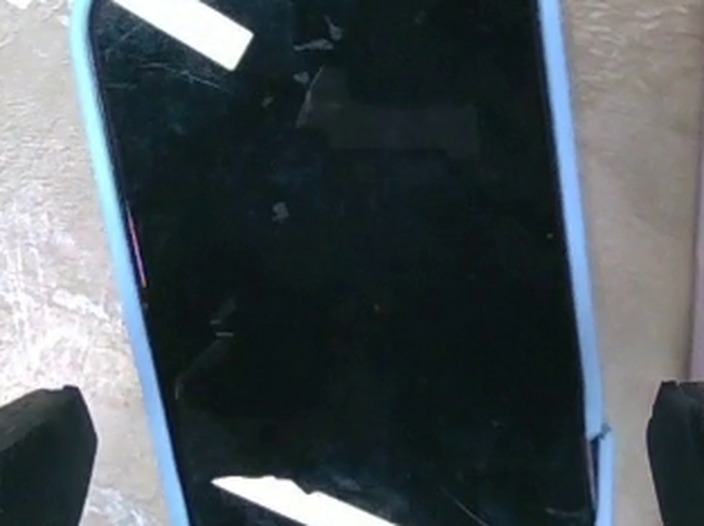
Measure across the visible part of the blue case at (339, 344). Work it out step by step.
Physical span ≈ 7.5 cm
Endpoints: (139, 375), (593, 307)
Apparent span = √((593 − 139)² + (375 − 307)²) = 459 px
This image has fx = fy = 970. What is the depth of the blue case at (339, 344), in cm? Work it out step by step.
Depth = focal length × physical span ÷ apparent span = 970 × 7.5 ÷ 459 = 15.8 cm
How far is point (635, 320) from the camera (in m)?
0.170
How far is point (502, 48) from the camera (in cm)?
14.9
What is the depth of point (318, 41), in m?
0.148
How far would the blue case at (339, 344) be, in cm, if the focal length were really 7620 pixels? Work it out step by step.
Depth = focal length × physical span ÷ apparent span = 7620 × 7.5 ÷ 459 = 124.5 cm
